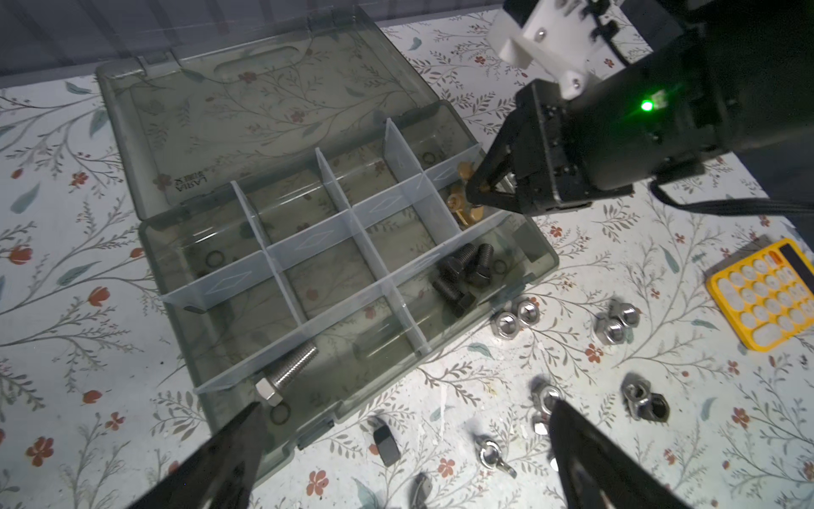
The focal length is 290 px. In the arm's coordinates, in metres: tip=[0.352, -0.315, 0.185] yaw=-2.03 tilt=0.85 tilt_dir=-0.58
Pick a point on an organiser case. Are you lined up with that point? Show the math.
Organiser case: pixel (535, 246)
Spot straight below the gripper: (379, 393)
Gap right in the image ≈ 0.148 m
Gap up in the image ≈ 0.122 m
Image right, in the arm's axes = (cos(yaw), sin(yaw)) = (cos(-2.03), sin(-2.03)) = (-0.443, -0.896)
Image up, in the arm's axes = (-sin(yaw), cos(yaw)) = (0.896, -0.443)
Move = gap right × image right + gap up × image up = 0.148 × (-0.443, -0.896) + 0.122 × (0.896, -0.443) = (0.044, -0.187) m
New position = tip + move = (0.352, -0.315) + (0.044, -0.187) = (0.396, -0.502) m
Length of the move = √(0.044² + (-0.187)²) = 0.192 m
Lined up (within 0.02 m)? 0.192 ≥ 0.02, so no
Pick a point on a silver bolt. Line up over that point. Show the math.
Silver bolt: pixel (286, 365)
Spot straight below the gripper: (379, 393)
Gap right in the image ≈ -0.076 m
Gap up in the image ≈ 0.020 m
Image right, in the arm's axes = (cos(yaw), sin(yaw)) = (cos(-2.03), sin(-2.03)) = (-0.443, -0.896)
Image up, in the arm's axes = (-sin(yaw), cos(yaw)) = (0.896, -0.443)
Move = gap right × image right + gap up × image up = -0.076 × (-0.443, -0.896) + 0.020 × (0.896, -0.443) = (0.052, 0.059) m
New position = tip + move = (0.352, -0.315) + (0.052, 0.059) = (0.404, -0.256) m
Length of the move = √(0.052² + 0.059²) = 0.079 m
Lined up already (within 0.02 m)? 0.079 ≥ 0.02, so no
